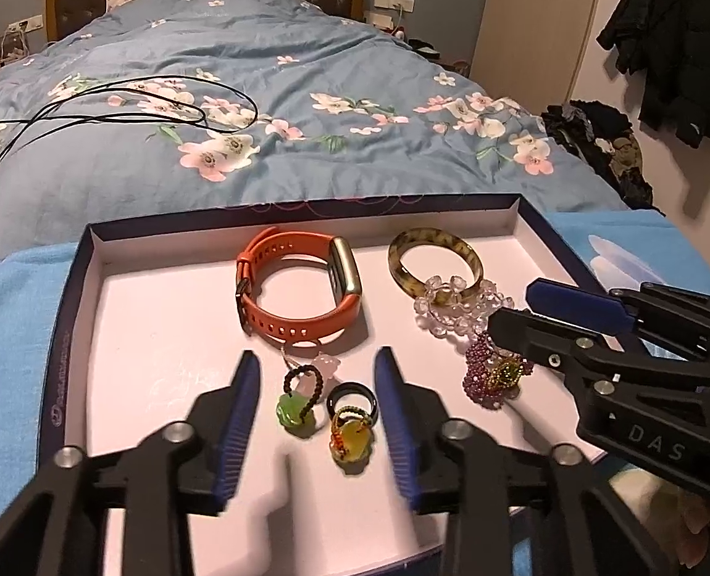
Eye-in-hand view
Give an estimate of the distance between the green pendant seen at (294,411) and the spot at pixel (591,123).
166.1 centimeters
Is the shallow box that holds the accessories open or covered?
The box is open, with its contents exposed from above.
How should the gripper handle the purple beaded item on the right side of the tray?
It should be grasped gently so that the small beads are not crushed or pulled loose.
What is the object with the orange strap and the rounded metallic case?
A smartwatch or fitness band
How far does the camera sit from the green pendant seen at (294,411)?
15.0 centimeters
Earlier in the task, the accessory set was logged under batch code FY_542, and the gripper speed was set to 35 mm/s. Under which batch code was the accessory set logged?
FY_542
